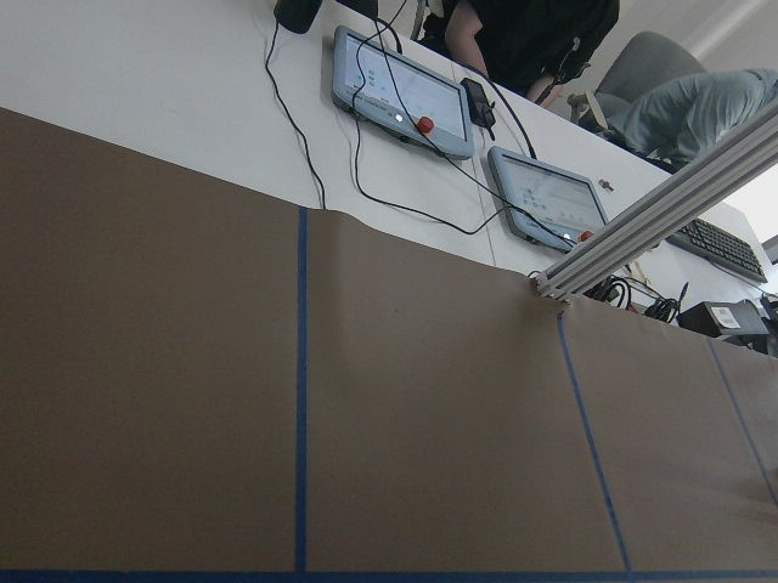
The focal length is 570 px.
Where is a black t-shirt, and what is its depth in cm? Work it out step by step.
Position in the image: (525, 37)
Edge pixels: (479, 46), (597, 46)
Size in the image = 597 - 479 = 118 px
Real size ≈ 36.9 cm
Distance = focal length × real size / size in the image = 570 × 36.9 / 118 = 178.2 cm
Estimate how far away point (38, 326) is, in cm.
44.8
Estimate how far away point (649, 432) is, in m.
0.80
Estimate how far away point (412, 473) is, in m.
0.56
